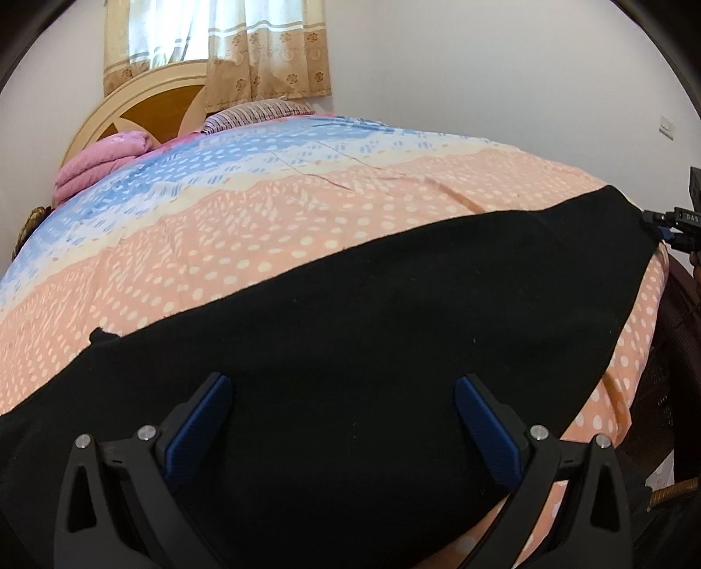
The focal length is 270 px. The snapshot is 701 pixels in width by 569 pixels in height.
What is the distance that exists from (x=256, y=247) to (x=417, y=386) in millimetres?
165

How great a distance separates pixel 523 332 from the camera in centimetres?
12.1

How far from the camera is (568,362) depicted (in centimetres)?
10.8

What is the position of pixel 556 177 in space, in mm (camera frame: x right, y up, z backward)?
(361, 205, -309)

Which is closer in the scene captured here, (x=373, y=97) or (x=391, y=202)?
(x=391, y=202)

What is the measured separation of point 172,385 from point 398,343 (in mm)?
109

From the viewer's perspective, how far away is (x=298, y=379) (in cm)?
10.9

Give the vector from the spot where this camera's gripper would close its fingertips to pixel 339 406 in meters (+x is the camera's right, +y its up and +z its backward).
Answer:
(-0.001, -0.008, 0.030)

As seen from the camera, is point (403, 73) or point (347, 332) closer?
point (347, 332)

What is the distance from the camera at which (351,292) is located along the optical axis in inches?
5.59

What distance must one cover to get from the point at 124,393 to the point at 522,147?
1.59m

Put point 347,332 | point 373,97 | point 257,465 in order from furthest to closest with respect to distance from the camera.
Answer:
point 373,97 → point 347,332 → point 257,465

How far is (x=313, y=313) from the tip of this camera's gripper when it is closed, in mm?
31

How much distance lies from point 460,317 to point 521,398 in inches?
2.07

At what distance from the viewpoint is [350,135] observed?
0.61 m

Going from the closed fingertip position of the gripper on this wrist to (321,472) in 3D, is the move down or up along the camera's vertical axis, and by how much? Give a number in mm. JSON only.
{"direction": "down", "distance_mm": 28}

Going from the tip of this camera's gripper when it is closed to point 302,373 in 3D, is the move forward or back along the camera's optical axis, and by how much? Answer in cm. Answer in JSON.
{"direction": "back", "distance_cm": 2.0}

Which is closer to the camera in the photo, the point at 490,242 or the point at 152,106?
the point at 490,242

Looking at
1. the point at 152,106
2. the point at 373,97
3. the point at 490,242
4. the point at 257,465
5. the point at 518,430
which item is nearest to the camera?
the point at 518,430

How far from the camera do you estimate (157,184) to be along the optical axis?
44.1 centimetres

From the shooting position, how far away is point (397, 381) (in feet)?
0.35

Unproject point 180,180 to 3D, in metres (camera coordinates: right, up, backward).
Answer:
(-0.329, 0.241, -0.436)

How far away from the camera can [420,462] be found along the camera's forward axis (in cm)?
8.3

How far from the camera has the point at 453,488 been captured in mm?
75

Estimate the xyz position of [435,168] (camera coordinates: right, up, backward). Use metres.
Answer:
(0.151, 0.210, -0.376)

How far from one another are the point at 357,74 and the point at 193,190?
198.0 centimetres

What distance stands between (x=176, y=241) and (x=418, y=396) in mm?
271
